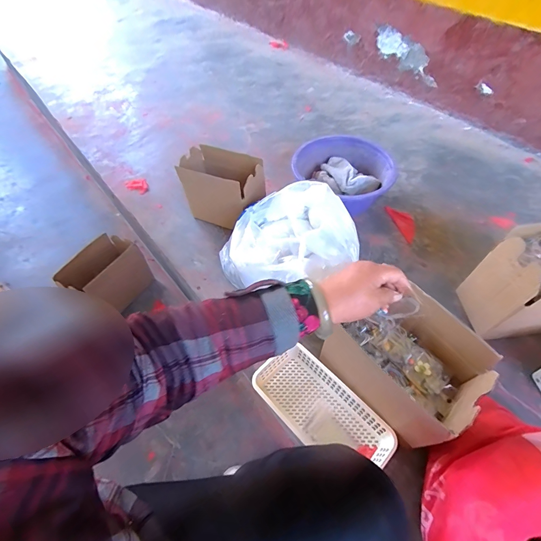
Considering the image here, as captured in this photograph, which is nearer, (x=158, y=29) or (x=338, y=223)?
(x=338, y=223)

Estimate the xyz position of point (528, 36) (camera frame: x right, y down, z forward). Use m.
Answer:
(0.783, -0.710, 0.948)

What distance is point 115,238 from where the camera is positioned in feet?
3.060

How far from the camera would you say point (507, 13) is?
3.123 feet

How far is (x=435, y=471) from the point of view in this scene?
1.729ft

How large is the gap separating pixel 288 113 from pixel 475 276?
950 mm

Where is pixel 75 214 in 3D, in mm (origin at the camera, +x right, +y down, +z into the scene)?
(-779, -225, 1251)

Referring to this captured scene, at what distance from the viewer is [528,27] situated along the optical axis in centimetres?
93.6

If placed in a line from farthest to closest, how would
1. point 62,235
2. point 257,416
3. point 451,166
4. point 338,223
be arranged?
point 62,235 → point 451,166 → point 257,416 → point 338,223

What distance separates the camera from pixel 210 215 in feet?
2.943

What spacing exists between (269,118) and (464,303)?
3.213 ft

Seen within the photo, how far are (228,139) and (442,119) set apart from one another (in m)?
0.837

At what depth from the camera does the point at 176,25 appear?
187.8 centimetres

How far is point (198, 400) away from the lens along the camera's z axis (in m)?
0.822

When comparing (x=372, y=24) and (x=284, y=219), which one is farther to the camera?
(x=372, y=24)

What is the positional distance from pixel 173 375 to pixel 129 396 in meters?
0.052

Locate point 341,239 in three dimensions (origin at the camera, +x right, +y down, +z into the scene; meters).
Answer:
(0.167, -0.072, 0.738)

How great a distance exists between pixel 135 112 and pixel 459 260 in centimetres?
133.4

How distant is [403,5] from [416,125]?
0.424 meters

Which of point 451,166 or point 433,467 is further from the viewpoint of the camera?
point 451,166

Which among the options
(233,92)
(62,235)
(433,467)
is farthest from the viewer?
(233,92)

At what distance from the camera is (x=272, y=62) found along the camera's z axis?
1521 mm

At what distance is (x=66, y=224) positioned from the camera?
121.6 centimetres
